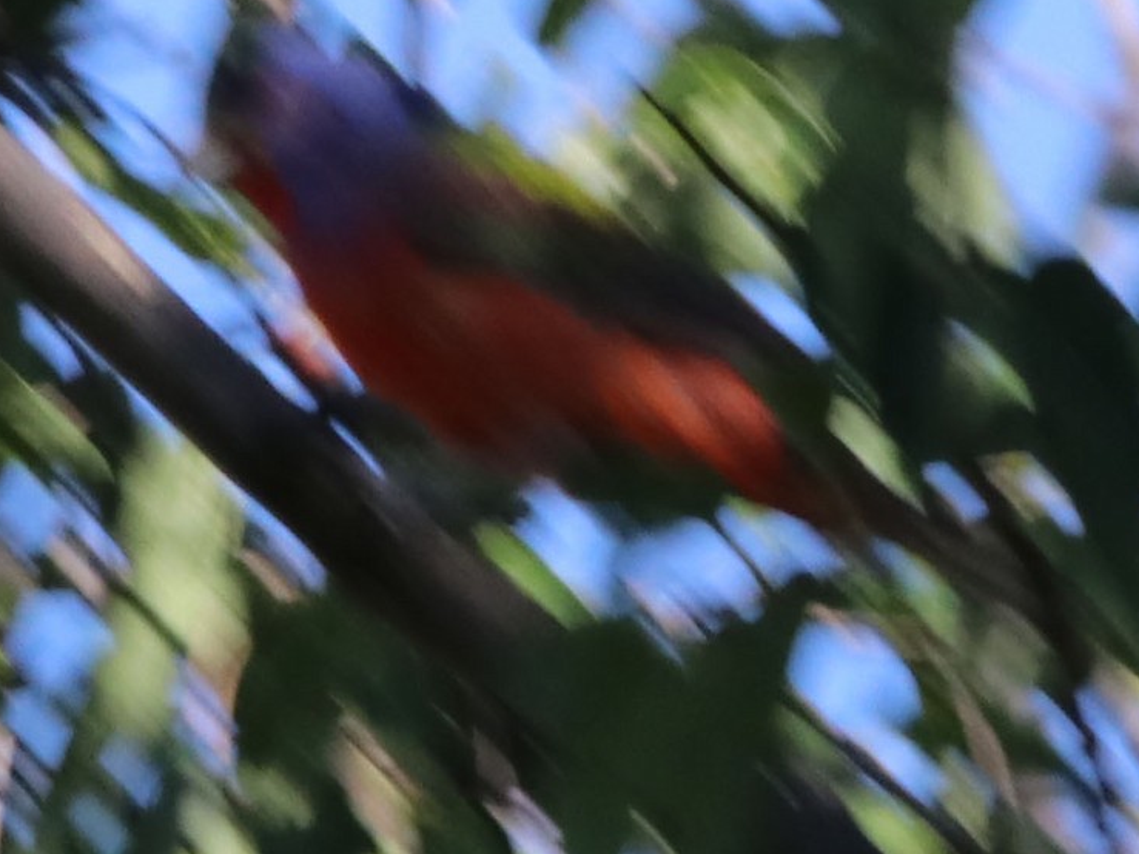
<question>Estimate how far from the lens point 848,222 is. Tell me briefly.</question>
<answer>About 27 centimetres.</answer>
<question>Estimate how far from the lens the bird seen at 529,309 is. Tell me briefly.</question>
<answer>About 44 centimetres.</answer>
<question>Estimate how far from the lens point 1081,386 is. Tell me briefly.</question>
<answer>About 27 centimetres.</answer>
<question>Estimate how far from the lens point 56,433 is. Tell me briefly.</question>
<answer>About 37 centimetres.</answer>
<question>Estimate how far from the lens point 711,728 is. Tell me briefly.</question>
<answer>About 28 centimetres.</answer>
